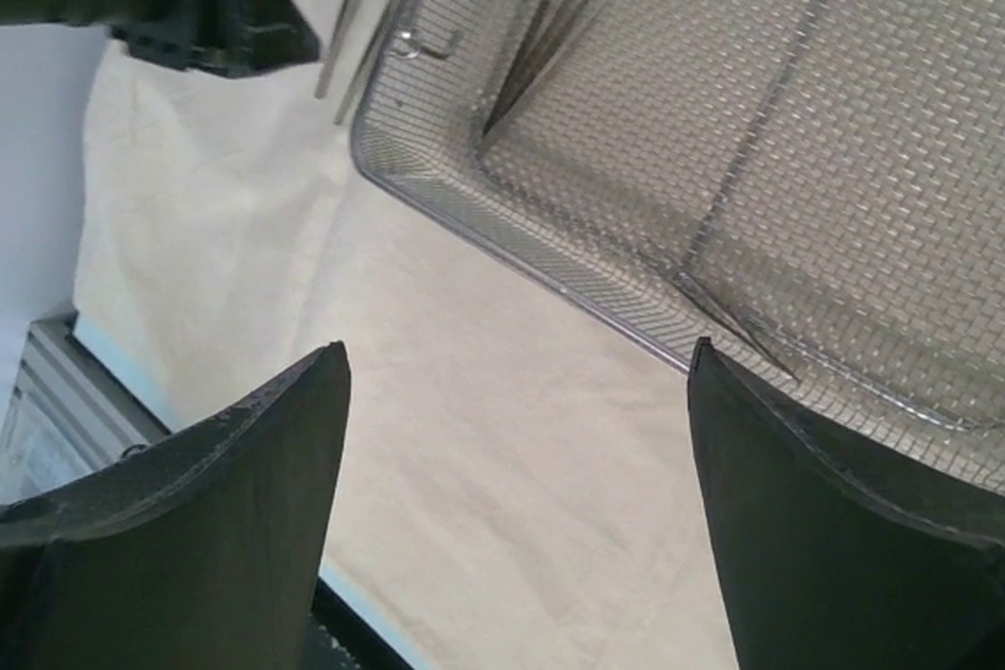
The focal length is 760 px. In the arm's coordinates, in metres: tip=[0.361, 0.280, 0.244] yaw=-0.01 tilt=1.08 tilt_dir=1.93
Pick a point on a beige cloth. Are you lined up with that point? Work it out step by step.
Beige cloth: pixel (521, 547)
Where the gripper would land if lowered straight down: (802, 345)
Error right in the image ≈ -0.151 m
Error up in the image ≈ -0.112 m
Image right, in the arm's axes = (cos(yaw), sin(yaw)) = (cos(-0.01), sin(-0.01)) = (1.000, -0.010)
Image up, in the arm's axes = (-sin(yaw), cos(yaw)) = (0.010, 1.000)
Move = error right × image right + error up × image up = -0.151 × (1.000, -0.010) + (-0.112) × (0.010, 1.000) = (-0.152, -0.110) m
New position = tip + move = (0.361, 0.280) + (-0.152, -0.110) = (0.209, 0.170) m
Length of the move = √((-0.152)² + (-0.110)²) = 0.188 m
Lined up (within 0.02 m)? 0.188 ≥ 0.02, so no
